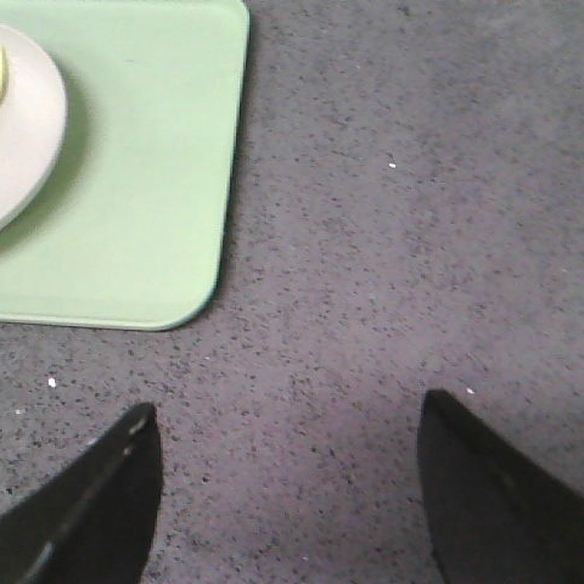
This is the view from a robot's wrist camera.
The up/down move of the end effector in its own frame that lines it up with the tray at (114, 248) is 0.036 m down.
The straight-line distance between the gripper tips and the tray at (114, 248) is 0.261 m.
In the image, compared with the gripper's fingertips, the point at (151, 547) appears lower.
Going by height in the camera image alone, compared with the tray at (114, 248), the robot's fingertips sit lower.
